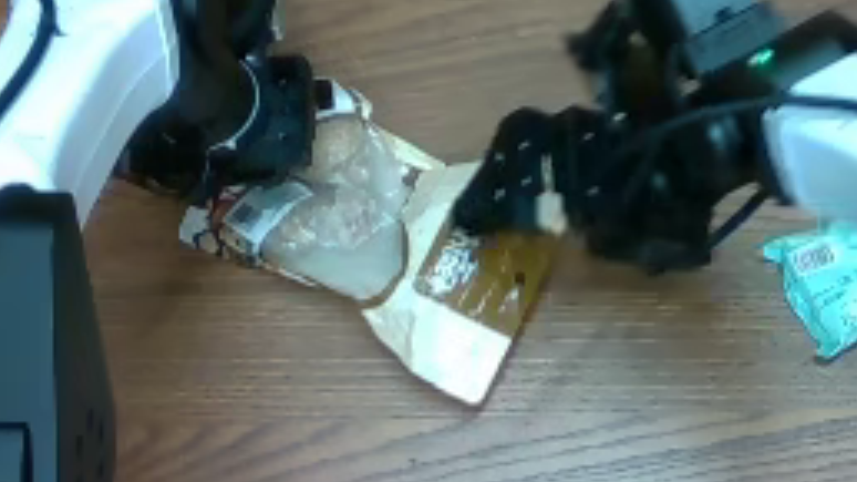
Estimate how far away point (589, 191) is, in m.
0.803
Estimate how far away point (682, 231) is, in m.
0.840
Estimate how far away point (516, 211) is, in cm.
80.1
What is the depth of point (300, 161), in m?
0.834
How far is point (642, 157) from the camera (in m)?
0.793
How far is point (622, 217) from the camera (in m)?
0.812
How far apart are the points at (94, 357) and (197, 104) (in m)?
0.262
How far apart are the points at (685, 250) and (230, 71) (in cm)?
26.8
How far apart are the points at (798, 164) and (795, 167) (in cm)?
0.3
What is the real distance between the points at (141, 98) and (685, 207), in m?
0.296
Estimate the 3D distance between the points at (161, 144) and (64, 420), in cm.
36.8
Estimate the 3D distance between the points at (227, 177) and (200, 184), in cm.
1.9
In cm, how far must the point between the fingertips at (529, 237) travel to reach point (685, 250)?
10.1
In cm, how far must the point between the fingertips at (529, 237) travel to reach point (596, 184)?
10.5
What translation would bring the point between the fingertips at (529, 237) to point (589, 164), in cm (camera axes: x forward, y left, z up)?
-9.2, -3.3, 4.1
